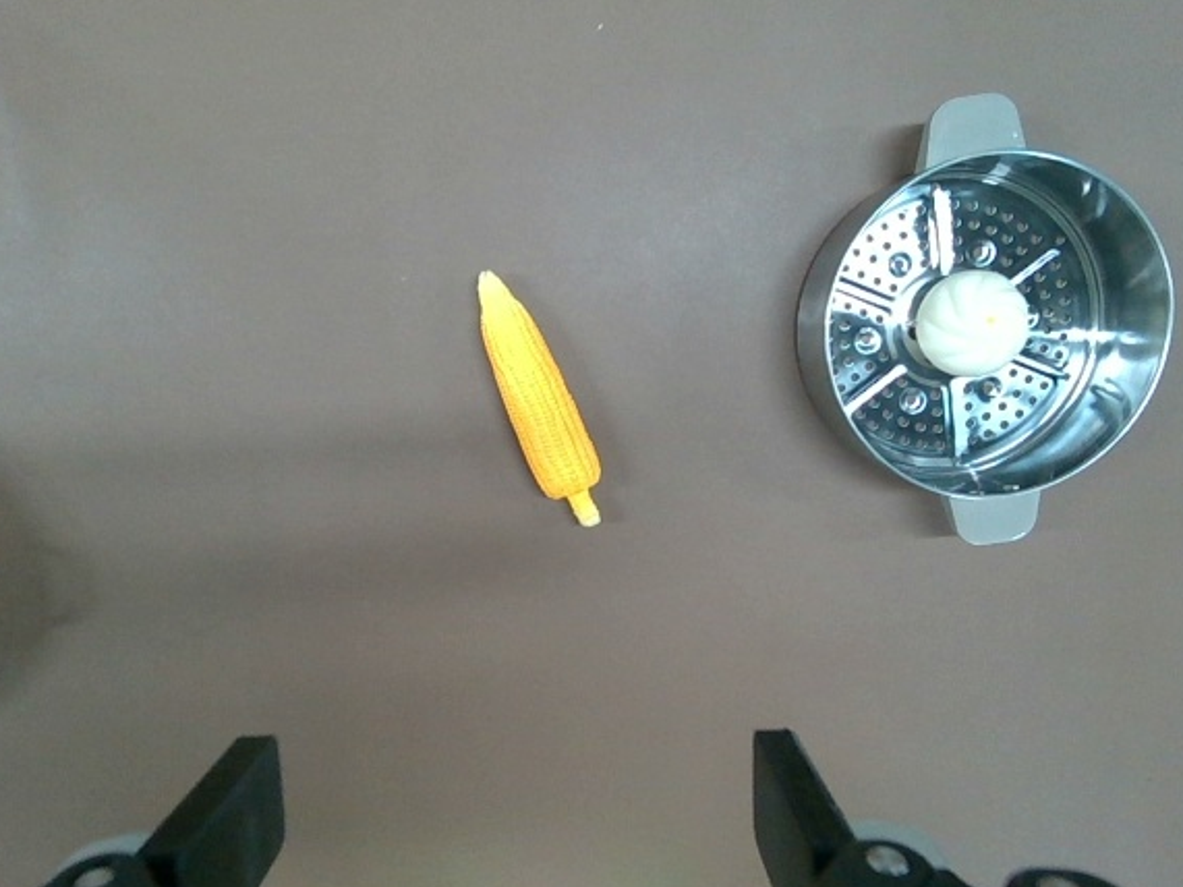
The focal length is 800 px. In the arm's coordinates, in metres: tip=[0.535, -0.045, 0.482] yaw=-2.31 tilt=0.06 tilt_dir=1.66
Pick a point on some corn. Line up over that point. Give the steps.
Corn: pixel (556, 444)
Where the gripper would land: (576, 438)
Error right in the image ≈ -0.015 m
Error up in the image ≈ -0.004 m
Image right, in the arm's axes = (cos(yaw), sin(yaw)) = (cos(-2.31), sin(-2.31)) = (-0.674, -0.739)
Image up, in the arm's axes = (-sin(yaw), cos(yaw)) = (0.739, -0.674)
Move = error right × image right + error up × image up = -0.015 × (-0.674, -0.739) + (-0.004) × (0.739, -0.674) = (0.007, 0.014) m
Goal = tip + move = (0.535, -0.045) + (0.007, 0.014) = (0.542, -0.031) m
Length of the move = √(0.007² + 0.014²) = 0.016 m
Lined up to begin with (within 0.02 m)? 0.016 < 0.02, so yes
